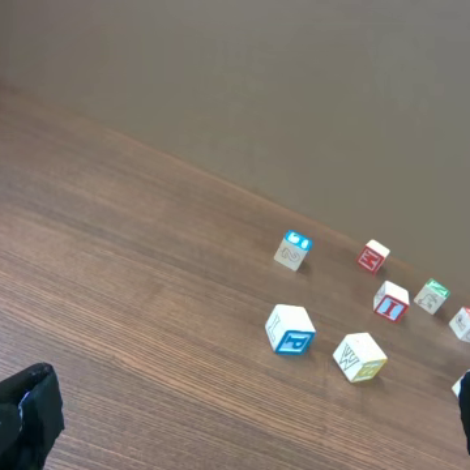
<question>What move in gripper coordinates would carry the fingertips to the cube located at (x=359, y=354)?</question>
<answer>right by 7.8 cm / down by 18.1 cm / forward by 21.4 cm</answer>
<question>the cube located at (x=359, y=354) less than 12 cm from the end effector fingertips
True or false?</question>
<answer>false</answer>
